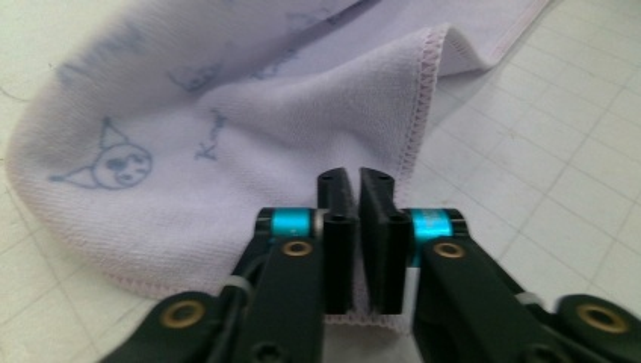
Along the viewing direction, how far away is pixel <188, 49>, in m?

Approximately 0.131 metres.

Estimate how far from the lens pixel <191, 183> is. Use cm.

Approximately 10.4 centimetres.

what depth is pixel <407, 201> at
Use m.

Approximately 0.105 metres.

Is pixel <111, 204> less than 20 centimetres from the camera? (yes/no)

Yes.

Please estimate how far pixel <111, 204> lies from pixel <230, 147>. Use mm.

Approximately 41 millimetres.

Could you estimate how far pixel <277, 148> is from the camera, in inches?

Approximately 4.5 inches.

